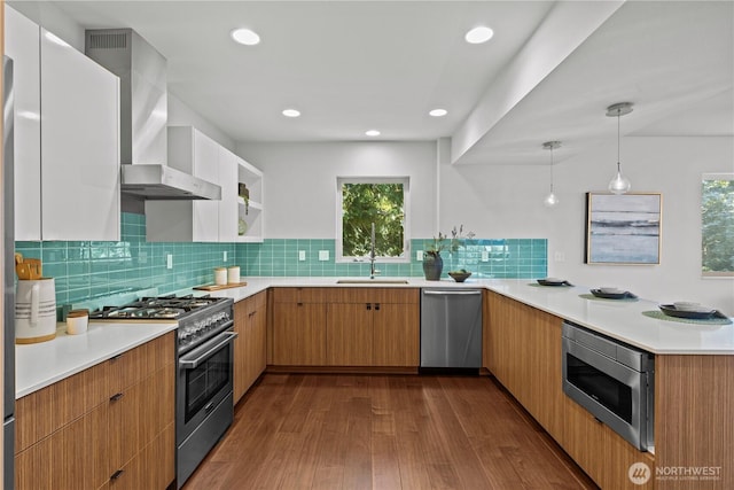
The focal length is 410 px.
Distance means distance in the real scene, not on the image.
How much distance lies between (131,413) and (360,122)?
119 inches

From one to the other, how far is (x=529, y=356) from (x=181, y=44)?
296 cm

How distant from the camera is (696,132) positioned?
13.9 feet

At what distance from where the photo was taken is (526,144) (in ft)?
11.6

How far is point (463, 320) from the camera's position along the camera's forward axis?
12.7 ft

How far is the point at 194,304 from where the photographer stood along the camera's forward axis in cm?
246

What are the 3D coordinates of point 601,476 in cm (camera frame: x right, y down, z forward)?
(109, 108, 191)

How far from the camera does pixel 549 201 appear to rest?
3.77 m

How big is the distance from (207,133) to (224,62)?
1.34 m

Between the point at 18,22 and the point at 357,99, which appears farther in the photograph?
the point at 357,99

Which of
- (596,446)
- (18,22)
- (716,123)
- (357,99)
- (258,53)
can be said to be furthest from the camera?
(716,123)

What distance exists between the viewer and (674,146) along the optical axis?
14.4 ft

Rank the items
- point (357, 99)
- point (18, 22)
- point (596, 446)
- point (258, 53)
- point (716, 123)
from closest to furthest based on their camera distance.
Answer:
point (18, 22)
point (596, 446)
point (258, 53)
point (357, 99)
point (716, 123)

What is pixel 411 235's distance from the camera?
4.61 m

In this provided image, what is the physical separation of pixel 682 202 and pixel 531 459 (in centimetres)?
357

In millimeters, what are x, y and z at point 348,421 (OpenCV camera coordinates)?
(-133, 1237, 2871)

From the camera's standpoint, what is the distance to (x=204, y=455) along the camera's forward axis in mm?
2357

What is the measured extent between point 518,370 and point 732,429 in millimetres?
1529

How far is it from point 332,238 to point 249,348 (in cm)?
170

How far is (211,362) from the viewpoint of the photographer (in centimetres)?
245

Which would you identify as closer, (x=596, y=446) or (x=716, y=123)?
(x=596, y=446)

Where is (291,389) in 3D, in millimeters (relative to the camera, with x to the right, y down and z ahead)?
(-648, 1246, 3533)

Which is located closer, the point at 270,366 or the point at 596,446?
the point at 596,446
